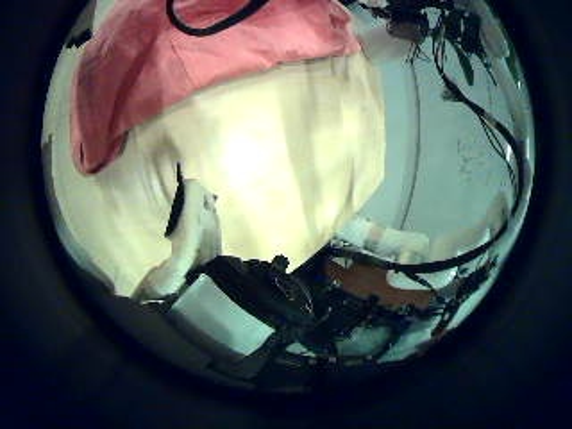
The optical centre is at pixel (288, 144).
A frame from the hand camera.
Comparing how far point [317, 165] and point [399, 84] are from the camera, the farther is point [399, 84].
Going straight from point [399, 84] to point [236, 208] covers 1.157 m.
The depth of point [279, 25] is 0.171 m.
The distance from the camera to point [238, 102] is 0.166 m.
Looking through the camera, point [236, 208] is about 0.171 m away.
The real-world distance between point [238, 102] and point [290, 38] is approximately 0.127 m.
The 3D distance between point [279, 25] and point [317, 165] comes to 0.260 m.
